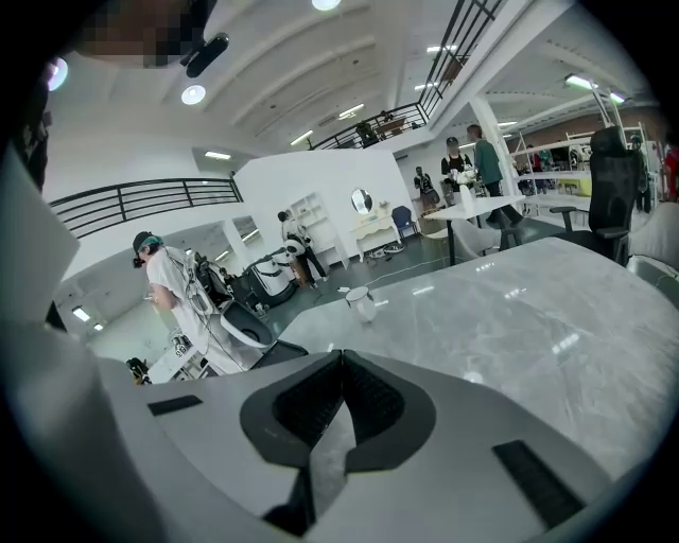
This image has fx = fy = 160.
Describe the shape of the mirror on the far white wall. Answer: The mirror is oval.
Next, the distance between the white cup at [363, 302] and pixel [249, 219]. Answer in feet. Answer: 16.0 feet
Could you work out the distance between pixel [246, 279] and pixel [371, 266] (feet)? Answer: 8.4 feet
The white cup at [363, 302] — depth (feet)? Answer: 1.5 feet
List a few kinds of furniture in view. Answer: Tables, chairs, shelves
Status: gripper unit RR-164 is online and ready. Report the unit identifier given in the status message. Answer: RR-164
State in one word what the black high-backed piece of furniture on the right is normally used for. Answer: Sitting
